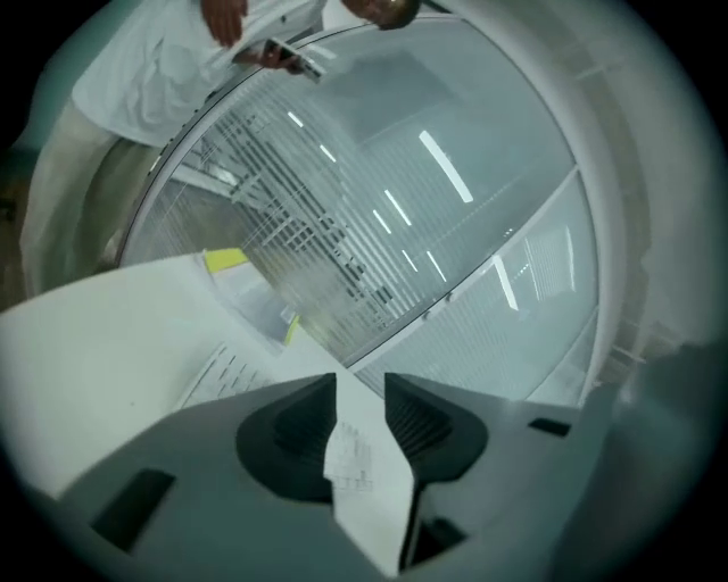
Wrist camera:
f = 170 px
| the spot at (422,282) → the keyboard at (223,373) length (centimetres) | 50.6 |
| the spot at (443,184) → the spot at (452,307) length (centimetres) | 38.3 |
| the spot at (341,272) → the spot at (314,357) length (centimetres) | 24.2 |
| the spot at (279,232) → the spot at (497,284) length (centimetres) | 72.5 |
